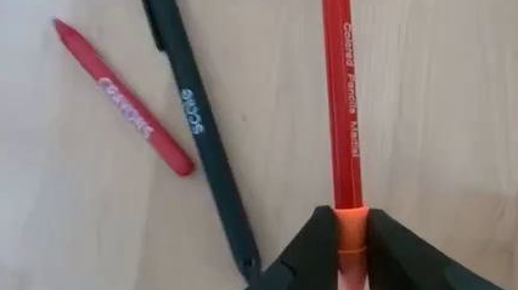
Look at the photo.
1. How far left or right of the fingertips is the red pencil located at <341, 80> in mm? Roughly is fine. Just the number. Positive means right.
-5
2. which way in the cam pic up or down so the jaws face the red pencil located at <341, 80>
up
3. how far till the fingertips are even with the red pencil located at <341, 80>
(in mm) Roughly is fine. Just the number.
7
